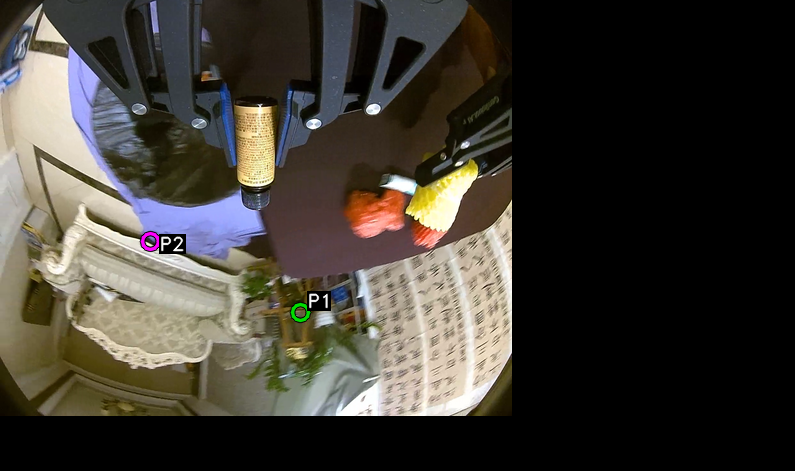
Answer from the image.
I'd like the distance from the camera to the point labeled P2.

approximately 1.437 meters

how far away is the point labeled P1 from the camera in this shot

approximately 1.257 meters

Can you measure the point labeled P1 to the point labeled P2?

approximately 1.286 meters

